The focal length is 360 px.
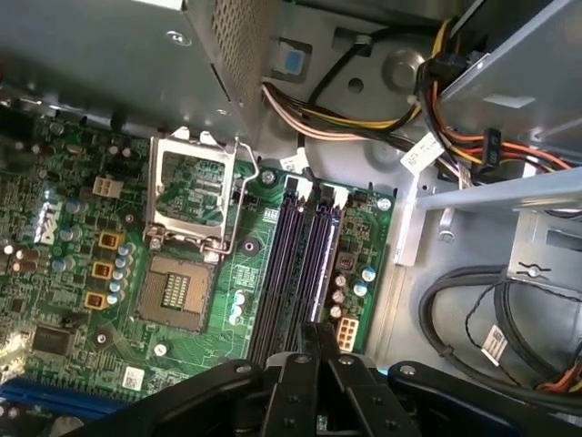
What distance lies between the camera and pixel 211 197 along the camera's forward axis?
21.8 centimetres

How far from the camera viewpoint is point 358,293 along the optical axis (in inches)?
8.33

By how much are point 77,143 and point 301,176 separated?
138 millimetres

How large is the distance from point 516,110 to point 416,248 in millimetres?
92

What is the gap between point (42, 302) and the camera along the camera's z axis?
218 millimetres

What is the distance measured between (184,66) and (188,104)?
0.139 ft

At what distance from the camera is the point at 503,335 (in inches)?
9.05

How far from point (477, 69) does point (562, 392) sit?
180 mm

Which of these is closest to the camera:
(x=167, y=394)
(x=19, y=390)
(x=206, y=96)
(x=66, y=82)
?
(x=167, y=394)

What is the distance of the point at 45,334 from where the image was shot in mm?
216

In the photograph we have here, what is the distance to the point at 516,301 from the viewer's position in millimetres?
232

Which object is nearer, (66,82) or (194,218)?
(66,82)

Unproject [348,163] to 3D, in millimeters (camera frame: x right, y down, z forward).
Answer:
(36, -38, 229)

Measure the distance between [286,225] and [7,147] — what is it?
0.167 m

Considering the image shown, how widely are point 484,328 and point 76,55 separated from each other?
10.26 inches

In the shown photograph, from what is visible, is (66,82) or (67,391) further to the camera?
(67,391)

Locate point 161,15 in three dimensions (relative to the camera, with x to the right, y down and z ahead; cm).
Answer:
(-3.0, -4.7, 8.1)

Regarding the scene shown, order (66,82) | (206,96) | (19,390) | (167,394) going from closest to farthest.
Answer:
1. (167,394)
2. (206,96)
3. (66,82)
4. (19,390)

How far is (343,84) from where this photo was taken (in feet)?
0.751

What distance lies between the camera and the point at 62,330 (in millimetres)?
217

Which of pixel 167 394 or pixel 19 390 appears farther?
pixel 19 390

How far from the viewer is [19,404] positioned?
0.213m

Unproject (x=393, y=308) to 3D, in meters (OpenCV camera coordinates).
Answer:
(0.066, 0.056, 0.235)
